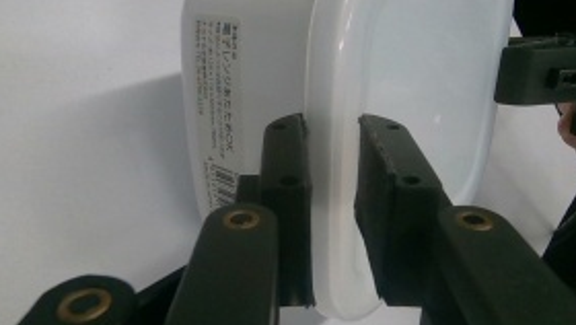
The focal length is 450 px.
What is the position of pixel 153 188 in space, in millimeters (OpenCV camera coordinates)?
(-50, 10, 167)

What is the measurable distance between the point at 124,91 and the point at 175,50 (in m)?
0.032

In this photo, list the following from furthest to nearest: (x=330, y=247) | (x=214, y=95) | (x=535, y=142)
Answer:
(x=535, y=142) → (x=214, y=95) → (x=330, y=247)

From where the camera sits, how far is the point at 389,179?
8.1 centimetres

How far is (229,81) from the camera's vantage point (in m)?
0.148

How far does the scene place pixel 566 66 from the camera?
0.179 m

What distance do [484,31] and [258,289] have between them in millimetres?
154

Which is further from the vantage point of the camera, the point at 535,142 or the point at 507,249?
the point at 535,142

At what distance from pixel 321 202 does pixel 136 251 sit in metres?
0.075

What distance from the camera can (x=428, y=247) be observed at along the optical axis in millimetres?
80

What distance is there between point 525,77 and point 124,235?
0.543ft

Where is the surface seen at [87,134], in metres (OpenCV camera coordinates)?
(-0.069, -0.010, 0.157)

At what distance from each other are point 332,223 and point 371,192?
0.025 m

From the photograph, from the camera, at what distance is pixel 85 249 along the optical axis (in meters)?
0.146

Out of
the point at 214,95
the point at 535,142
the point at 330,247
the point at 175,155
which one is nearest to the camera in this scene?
the point at 330,247

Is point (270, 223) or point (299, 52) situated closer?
point (270, 223)

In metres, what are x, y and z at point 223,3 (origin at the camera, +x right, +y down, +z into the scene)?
(-0.021, -0.051, 0.144)

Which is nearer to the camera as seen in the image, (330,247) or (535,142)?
(330,247)

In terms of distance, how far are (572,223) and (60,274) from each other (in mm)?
444

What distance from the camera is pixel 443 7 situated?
5.91 inches

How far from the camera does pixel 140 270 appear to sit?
155 millimetres

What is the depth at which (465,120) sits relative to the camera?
184mm

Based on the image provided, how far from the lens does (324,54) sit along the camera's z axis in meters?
0.108
